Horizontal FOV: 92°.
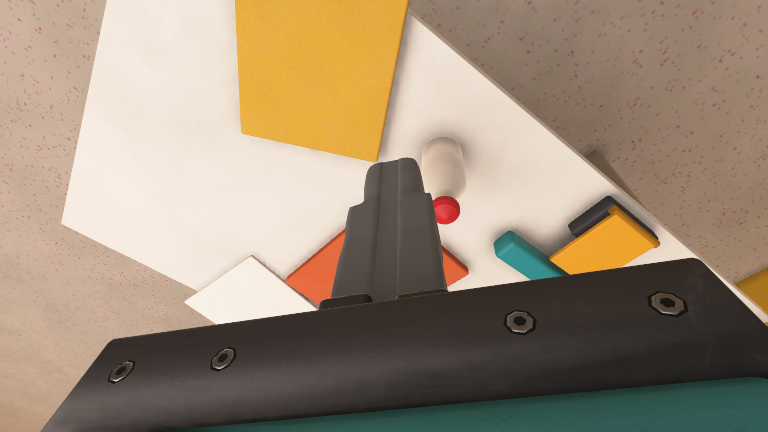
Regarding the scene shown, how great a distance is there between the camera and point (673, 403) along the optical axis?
0.043 metres

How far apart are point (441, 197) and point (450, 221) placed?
35 mm

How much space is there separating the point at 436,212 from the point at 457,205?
30 millimetres

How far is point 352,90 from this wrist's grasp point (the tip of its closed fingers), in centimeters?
46.5

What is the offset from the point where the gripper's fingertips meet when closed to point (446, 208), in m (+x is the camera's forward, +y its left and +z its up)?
(0.344, -0.078, -0.004)

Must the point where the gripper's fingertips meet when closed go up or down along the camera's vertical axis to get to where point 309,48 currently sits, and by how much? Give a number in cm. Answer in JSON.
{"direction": "up", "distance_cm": 23.2}

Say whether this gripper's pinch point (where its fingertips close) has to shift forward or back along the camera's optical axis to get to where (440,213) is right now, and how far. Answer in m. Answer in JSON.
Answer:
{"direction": "forward", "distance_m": 0.347}

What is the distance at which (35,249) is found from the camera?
82.18 inches

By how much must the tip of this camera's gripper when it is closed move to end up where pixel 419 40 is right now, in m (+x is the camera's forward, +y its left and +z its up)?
(0.395, -0.047, 0.243)

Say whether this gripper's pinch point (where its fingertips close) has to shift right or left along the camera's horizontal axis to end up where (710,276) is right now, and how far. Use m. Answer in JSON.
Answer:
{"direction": "right", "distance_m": 0.044}

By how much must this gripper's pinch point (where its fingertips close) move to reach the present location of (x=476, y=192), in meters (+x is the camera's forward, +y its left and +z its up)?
(0.534, -0.165, 0.029)

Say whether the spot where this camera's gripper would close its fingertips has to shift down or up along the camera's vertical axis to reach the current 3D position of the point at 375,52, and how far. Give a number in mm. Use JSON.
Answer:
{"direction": "up", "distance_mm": 223}

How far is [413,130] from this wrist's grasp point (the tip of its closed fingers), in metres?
0.496

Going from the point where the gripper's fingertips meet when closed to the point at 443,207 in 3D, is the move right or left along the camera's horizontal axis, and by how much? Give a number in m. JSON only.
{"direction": "right", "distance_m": 0.074}

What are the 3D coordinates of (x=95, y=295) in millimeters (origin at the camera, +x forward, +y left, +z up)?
(2278, 1758, -485)

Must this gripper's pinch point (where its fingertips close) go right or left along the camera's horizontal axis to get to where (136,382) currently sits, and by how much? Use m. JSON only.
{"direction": "left", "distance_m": 0.049}

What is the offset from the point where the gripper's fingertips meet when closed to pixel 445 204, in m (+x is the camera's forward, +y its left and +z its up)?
(0.344, -0.077, 0.001)

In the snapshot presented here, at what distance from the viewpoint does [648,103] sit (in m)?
1.305

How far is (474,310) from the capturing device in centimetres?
6.1

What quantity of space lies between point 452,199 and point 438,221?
0.036 meters
